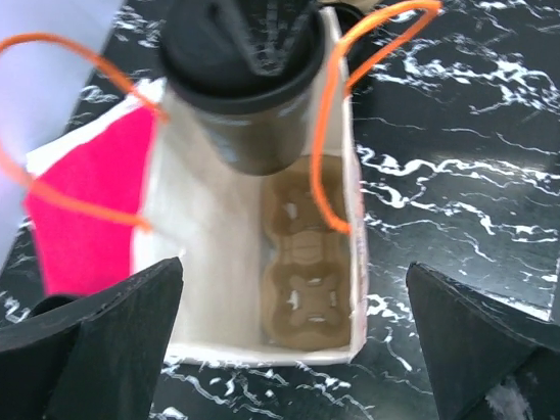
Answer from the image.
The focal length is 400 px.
The z-distance from the camera to pixel (451, 235) is forty-four centimetres.
The Euclidean distance from pixel (451, 235) to pixel (294, 30) measures thirty-five centimetres.
The distance from the camera to pixel (344, 370) is forty-three centimetres.
Measured in 3D, the distance from pixel (478, 360) to pixel (189, 362) is forty-five centimetres.
